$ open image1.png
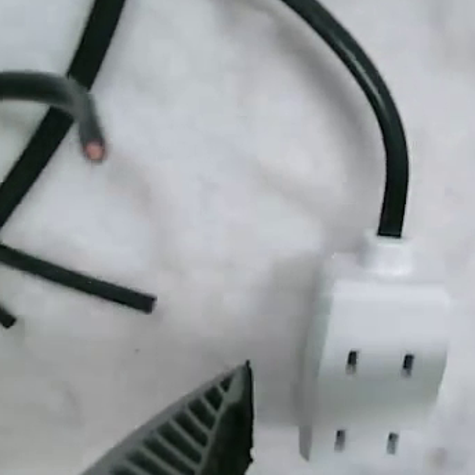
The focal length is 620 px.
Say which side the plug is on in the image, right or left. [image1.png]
Right.
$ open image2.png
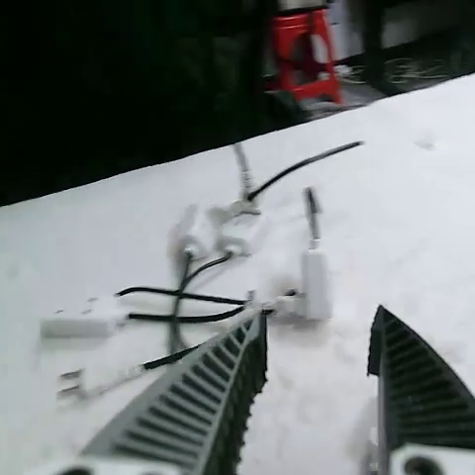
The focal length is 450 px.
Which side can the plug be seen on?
Left.
